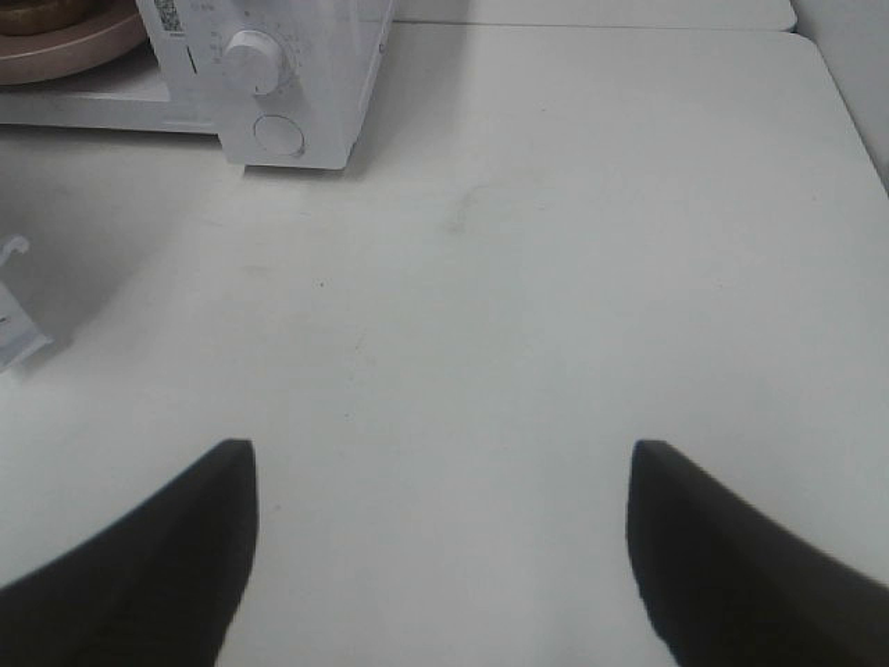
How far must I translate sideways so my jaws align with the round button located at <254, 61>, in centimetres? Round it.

left: 11

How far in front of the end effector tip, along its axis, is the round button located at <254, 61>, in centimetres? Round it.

36

